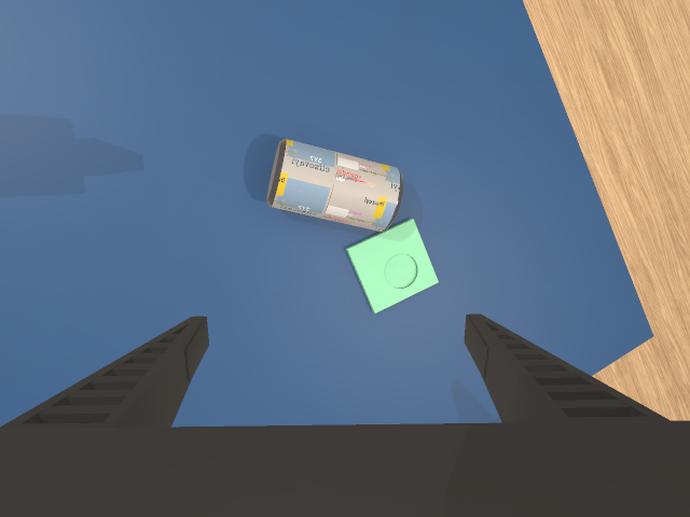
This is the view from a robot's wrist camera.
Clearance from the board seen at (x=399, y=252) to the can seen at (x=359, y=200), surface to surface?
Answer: about 0.5 in
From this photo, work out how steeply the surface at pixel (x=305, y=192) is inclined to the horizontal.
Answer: about 25°
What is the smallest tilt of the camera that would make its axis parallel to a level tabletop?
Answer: about 76°
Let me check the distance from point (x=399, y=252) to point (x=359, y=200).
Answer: about 3.9 in
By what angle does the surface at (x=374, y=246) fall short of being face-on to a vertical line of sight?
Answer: about 0°
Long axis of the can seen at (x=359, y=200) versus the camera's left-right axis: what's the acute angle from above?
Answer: about 13°
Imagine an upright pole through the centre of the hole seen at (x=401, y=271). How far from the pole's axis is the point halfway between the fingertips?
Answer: about 5.6 in
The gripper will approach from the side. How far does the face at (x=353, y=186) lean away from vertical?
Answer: about 88°
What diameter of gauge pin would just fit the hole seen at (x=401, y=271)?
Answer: about 1.5 in
